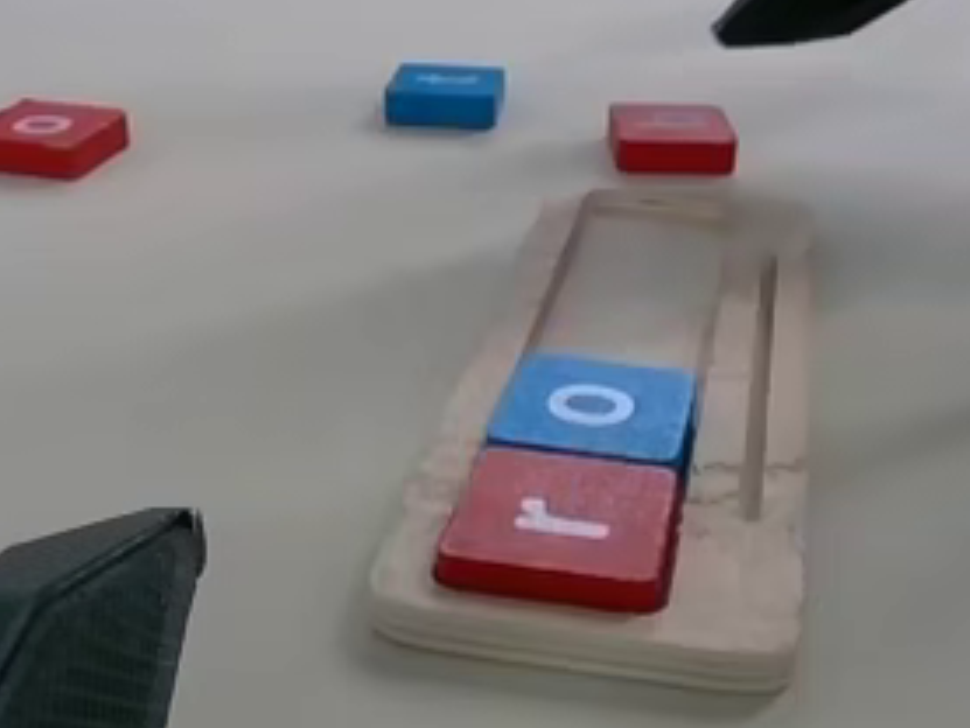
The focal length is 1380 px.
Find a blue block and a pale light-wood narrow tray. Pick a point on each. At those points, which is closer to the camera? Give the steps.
Blue block: at (576, 404), depth ≈ 22.6 cm
Pale light-wood narrow tray: at (730, 631), depth ≈ 18.5 cm
Depths: 18.5 < 22.6
Answer: pale light-wood narrow tray
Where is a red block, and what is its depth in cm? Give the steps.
Pixel: (551, 526)
Opposite edges: (456, 514), (675, 544)
Span in the image = sqrt((675 - 456)^2 + (544 - 514)^2) = 221 px
Actual span ≈ 3.2 cm
Distance from the camera = focal length * actual span / span in the image = 1380 * 3.2 / 221 = 20.0 cm
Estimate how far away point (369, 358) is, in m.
0.263
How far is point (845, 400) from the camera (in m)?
0.258
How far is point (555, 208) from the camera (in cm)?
31.5
